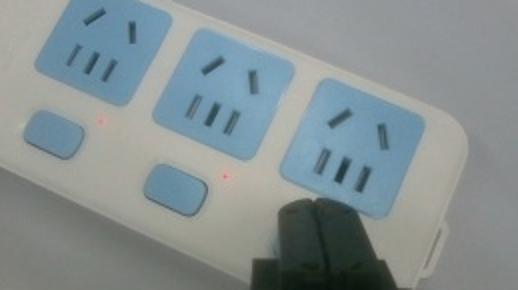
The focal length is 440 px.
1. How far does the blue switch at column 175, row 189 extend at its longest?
1.8 centimetres
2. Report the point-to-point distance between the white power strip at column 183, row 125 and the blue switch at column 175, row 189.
2.0 centimetres
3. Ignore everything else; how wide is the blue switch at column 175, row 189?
1.2 centimetres
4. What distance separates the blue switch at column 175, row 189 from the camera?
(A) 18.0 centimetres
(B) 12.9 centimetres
B
